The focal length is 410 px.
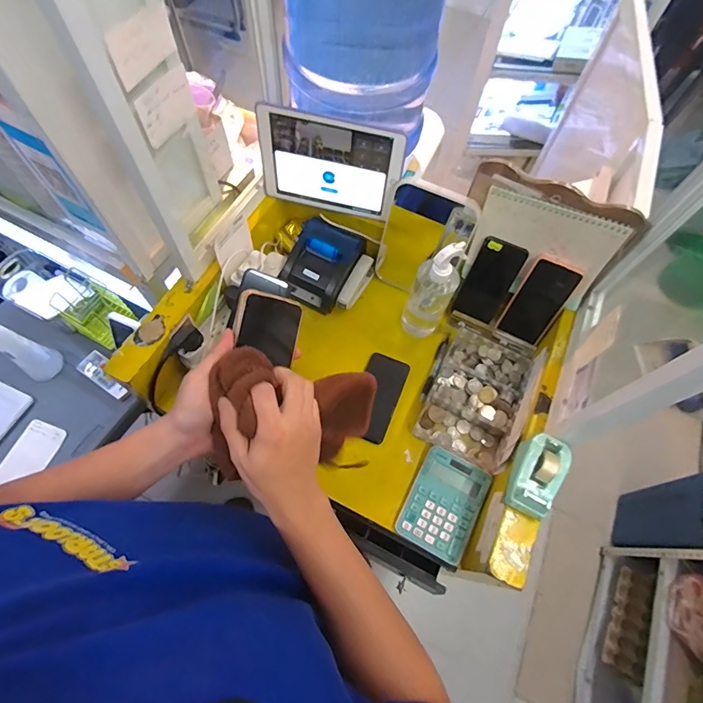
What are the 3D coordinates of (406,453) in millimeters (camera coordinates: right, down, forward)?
(90, 167, 669)

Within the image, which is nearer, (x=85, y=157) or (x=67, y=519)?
(x=67, y=519)

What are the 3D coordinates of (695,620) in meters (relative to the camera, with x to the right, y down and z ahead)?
(0.867, 0.676, 1.029)

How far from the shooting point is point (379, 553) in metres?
0.635

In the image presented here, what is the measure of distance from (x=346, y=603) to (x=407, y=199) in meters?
1.100

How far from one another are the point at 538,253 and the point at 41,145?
684mm

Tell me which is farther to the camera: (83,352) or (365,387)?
(83,352)

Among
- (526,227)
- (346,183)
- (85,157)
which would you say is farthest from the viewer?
(346,183)

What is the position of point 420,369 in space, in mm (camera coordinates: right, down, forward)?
(123, 33, 732)

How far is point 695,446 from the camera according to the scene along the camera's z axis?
1.489m

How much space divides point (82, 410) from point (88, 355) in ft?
0.409

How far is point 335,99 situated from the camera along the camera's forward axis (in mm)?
670

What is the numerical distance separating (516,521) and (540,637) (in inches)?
48.99

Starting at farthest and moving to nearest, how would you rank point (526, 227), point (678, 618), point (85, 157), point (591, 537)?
point (591, 537) → point (678, 618) → point (526, 227) → point (85, 157)

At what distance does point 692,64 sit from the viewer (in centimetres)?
201.4

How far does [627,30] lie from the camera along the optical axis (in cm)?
101.6

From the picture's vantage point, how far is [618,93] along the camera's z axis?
1.270 meters

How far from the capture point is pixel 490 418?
66.1cm

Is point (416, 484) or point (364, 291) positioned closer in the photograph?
point (416, 484)

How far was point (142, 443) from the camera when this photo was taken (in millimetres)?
398

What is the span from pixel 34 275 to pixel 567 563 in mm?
1825

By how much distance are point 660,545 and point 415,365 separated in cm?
103.1

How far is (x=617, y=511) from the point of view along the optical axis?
143.3 centimetres
